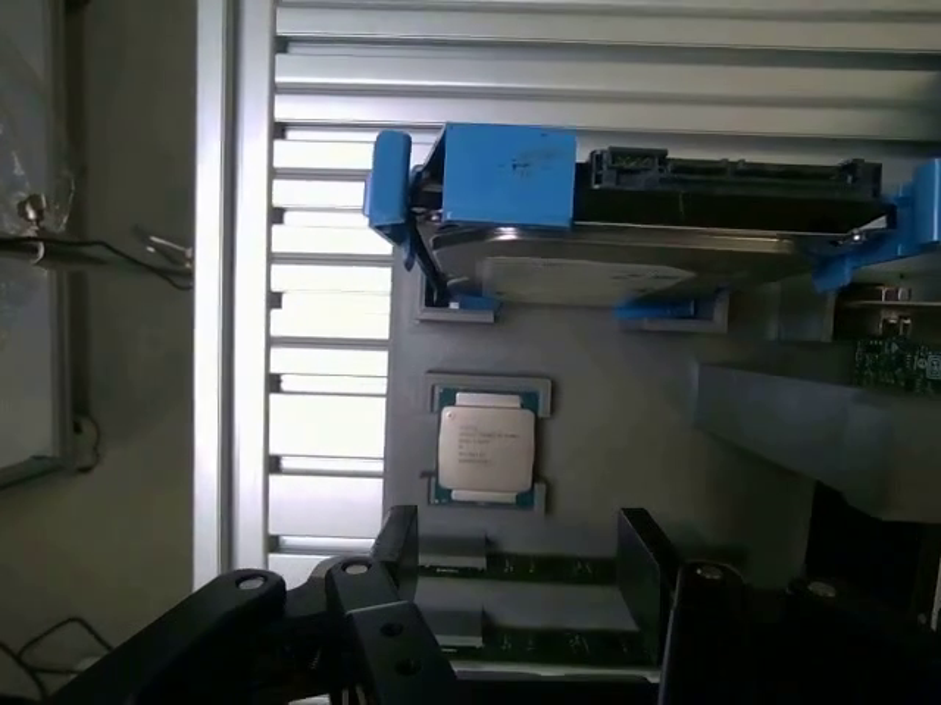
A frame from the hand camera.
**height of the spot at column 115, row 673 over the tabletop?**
Roughly 20 centimeters

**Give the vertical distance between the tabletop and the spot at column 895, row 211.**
Roughly 15 centimeters

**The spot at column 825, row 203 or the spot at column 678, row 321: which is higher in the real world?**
The spot at column 825, row 203

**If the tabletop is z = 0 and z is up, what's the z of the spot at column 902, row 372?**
Roughly 5 centimeters

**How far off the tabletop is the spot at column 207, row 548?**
Roughly 0 centimeters

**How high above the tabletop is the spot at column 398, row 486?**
Roughly 0 centimeters

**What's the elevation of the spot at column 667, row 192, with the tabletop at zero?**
Roughly 15 centimeters

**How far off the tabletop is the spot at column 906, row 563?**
Roughly 7 centimeters

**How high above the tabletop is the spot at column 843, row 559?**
Roughly 4 centimeters

